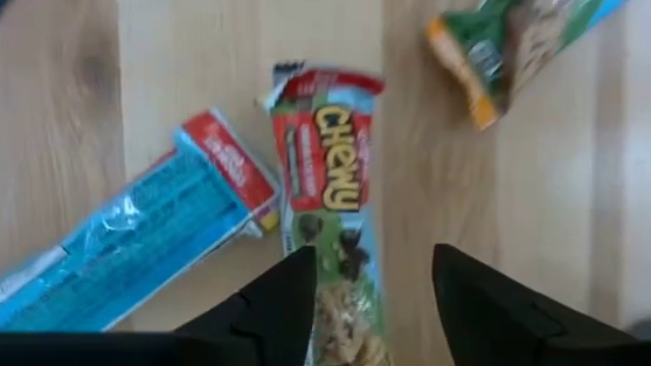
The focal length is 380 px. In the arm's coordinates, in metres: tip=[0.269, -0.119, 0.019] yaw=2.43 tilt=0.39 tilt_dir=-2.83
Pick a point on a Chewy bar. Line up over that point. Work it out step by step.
Chewy bar: at (330, 228)
Where the gripper would land: (370, 259)
Gap right in the image ≈ -0.013 m
Gap up in the image ≈ 0.010 m
Image right, in the arm's axes = (cos(yaw), sin(yaw)) = (cos(2.43), sin(2.43)) = (-0.757, 0.653)
Image up, in the arm's axes = (-sin(yaw), cos(yaw)) = (-0.653, -0.757)
Move = gap right × image right + gap up × image up = -0.013 × (-0.757, 0.653) + 0.010 × (-0.653, -0.757) = (0.003, -0.016) m
Target = tip + move = (0.269, -0.119) + (0.003, -0.016) = (0.272, -0.135) m
Length of the move = √(0.003² + (-0.016)²) = 0.016 m
Lined up to begin with (within 0.02 m)? 0.016 < 0.02, so yes
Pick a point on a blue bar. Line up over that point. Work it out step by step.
Blue bar: at (143, 247)
Where the gripper would land: (370, 259)
Gap right in the image ≈ -0.067 m
Gap up in the image ≈ 0.006 m
Image right, in the arm's axes = (cos(yaw), sin(yaw)) = (cos(2.43), sin(2.43)) = (-0.757, 0.653)
Image up, in the arm's axes = (-sin(yaw), cos(yaw)) = (-0.653, -0.757)
Move = gap right × image right + gap up × image up = -0.067 × (-0.757, 0.653) + 0.006 × (-0.653, -0.757) = (0.047, -0.048) m
Target = tip + move = (0.269, -0.119) + (0.047, -0.048) = (0.316, -0.167) m
Length of the move = √(0.047² + (-0.048)²) = 0.067 m
Lined up to begin with (within 0.02 m)? 0.067 ≥ 0.02, so no
